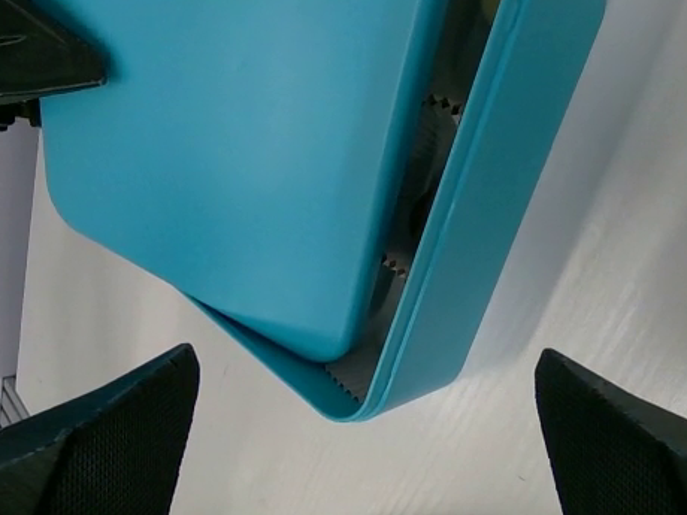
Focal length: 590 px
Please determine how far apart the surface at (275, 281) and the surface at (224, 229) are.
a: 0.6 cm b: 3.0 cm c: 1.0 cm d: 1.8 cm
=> b
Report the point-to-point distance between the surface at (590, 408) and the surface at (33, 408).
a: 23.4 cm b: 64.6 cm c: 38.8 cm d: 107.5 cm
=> b
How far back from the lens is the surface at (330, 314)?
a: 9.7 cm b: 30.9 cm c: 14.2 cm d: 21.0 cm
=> d
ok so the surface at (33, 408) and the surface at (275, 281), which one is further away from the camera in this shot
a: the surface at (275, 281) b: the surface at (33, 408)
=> b
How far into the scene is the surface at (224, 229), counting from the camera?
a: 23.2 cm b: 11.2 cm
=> a
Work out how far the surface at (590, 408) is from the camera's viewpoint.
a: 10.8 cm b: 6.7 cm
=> a
